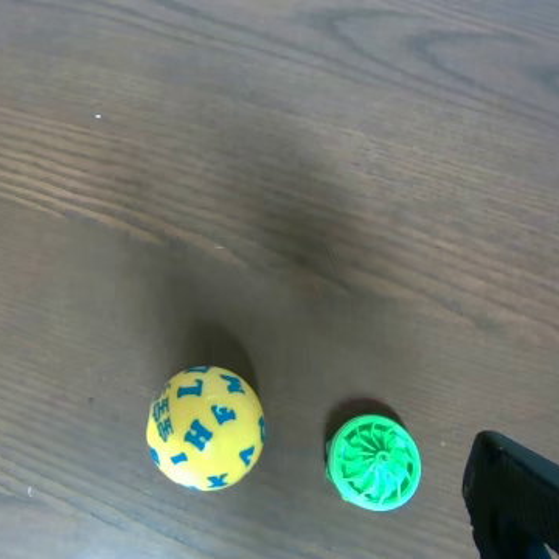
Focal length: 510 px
**Question:** Depth reading at the ball at (205, 429)? [centimeters] Number only.
**Answer:** 25

**Question:** 10 centimeters: is the ball at (205, 429) wider than that?
**Answer:** Nope.

